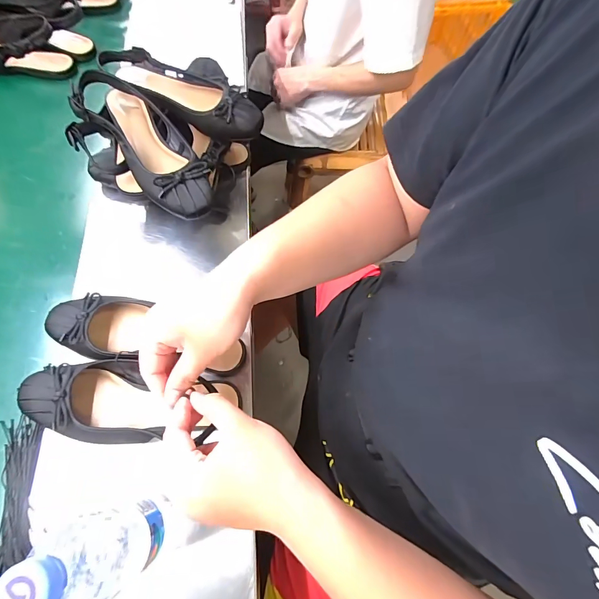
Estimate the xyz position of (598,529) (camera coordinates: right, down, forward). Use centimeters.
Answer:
(13.7, 10.6, 16.6)

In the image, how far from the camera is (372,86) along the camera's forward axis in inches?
29.12

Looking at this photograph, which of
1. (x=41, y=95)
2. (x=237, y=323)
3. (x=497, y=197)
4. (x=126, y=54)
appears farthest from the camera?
(x=41, y=95)

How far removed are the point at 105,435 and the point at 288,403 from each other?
87.4 centimetres

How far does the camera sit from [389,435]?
336 millimetres

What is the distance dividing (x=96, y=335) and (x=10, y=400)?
0.452 feet

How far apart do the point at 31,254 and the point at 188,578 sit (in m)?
0.500

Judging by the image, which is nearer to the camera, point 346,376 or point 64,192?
point 346,376

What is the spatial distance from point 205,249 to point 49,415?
287 mm

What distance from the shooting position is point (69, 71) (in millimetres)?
708

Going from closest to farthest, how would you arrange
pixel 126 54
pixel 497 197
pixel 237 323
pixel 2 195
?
pixel 497 197
pixel 237 323
pixel 126 54
pixel 2 195

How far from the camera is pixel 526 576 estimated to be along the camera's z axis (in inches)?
8.03

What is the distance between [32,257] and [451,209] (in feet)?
1.903

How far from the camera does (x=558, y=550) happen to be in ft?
0.601

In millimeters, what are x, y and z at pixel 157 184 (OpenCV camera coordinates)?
(-175, -141, 426)

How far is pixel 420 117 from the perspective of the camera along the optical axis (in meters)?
0.350

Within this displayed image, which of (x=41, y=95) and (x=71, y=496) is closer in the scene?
(x=71, y=496)

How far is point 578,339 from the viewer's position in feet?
0.581

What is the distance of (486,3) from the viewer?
1144 mm

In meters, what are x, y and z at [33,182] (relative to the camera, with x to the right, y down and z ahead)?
(-0.452, -0.199, 0.577)

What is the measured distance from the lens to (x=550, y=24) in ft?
0.728

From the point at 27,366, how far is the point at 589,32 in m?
0.611

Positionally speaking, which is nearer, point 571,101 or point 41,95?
point 571,101
